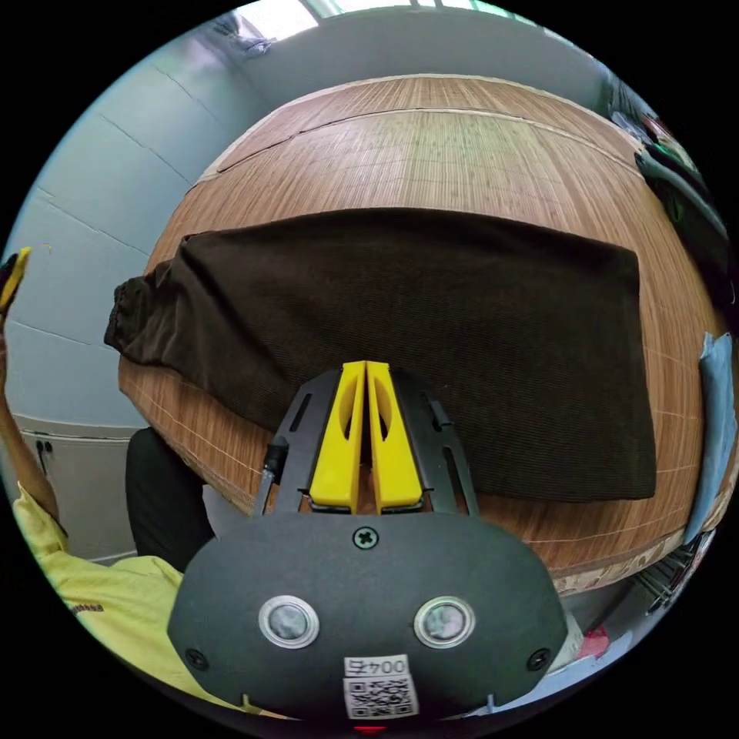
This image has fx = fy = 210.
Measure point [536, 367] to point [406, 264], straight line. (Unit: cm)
16.2 cm.
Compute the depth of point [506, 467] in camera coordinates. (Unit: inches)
6.1 in.
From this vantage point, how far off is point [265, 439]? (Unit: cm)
23.8 cm.
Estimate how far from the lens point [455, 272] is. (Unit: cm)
19.2 cm.
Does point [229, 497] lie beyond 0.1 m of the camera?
Yes.
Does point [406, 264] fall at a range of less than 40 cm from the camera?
Yes.
